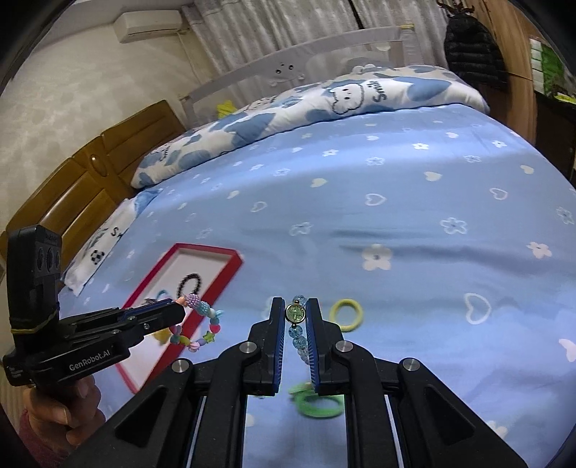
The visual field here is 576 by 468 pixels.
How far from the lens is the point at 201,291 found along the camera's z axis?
35.2cm

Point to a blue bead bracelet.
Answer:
[297,333]

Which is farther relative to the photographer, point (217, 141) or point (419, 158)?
point (217, 141)

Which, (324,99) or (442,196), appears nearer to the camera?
(442,196)

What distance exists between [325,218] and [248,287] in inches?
6.78

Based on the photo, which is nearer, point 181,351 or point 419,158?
point 181,351

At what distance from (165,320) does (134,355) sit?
0.820 ft

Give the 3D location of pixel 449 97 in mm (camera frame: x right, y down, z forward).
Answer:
(680, -646, 605)

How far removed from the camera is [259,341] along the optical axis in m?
0.083

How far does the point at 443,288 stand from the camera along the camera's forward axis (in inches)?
8.19

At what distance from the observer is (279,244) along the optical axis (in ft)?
1.211

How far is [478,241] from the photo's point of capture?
0.726 feet

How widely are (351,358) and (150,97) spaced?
2.209m

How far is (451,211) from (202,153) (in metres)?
1.114

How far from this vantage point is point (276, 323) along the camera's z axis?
9.2 cm

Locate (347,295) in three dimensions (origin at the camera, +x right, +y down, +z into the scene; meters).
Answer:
(0.066, 0.059, 0.256)

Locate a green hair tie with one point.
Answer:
(317, 401)

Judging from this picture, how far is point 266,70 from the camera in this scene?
1198mm

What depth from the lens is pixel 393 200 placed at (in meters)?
0.349

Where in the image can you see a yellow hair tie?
(346, 314)
